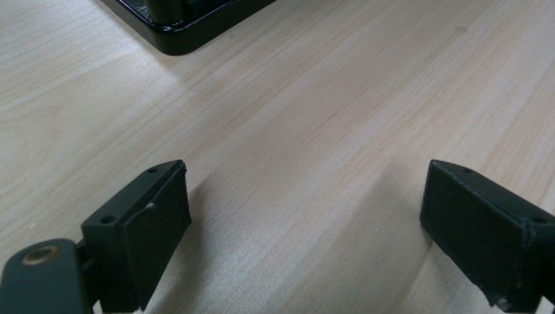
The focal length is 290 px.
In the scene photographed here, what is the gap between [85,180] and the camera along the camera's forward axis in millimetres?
108

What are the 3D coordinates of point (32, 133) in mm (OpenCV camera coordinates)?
(-101, -10, 118)

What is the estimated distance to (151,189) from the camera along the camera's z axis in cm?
7.0

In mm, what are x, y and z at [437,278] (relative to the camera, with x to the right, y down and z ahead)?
(52, 39, 93)

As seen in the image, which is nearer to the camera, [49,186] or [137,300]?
[137,300]

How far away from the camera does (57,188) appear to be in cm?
10.7

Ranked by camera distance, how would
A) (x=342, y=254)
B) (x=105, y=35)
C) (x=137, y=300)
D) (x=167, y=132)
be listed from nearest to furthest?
(x=137, y=300) → (x=342, y=254) → (x=167, y=132) → (x=105, y=35)

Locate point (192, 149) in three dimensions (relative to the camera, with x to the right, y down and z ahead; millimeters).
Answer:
(-34, -3, 115)

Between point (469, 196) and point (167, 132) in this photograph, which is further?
point (167, 132)

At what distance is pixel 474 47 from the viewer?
0.473 feet

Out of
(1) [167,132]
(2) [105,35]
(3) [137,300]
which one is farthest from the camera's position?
(2) [105,35]

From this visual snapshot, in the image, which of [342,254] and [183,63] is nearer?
[342,254]

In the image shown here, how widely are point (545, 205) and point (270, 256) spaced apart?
101 millimetres

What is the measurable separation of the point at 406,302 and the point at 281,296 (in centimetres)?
3.9

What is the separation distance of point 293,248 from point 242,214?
0.069 feet

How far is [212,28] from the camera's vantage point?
0.140 metres

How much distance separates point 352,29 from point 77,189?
0.471 feet

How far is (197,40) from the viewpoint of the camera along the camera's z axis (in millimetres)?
138

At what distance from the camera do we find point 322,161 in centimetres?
11.3

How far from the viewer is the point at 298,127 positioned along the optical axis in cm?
12.0

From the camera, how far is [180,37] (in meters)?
0.131

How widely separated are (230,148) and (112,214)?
2.33 inches

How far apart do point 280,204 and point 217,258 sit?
0.028 meters
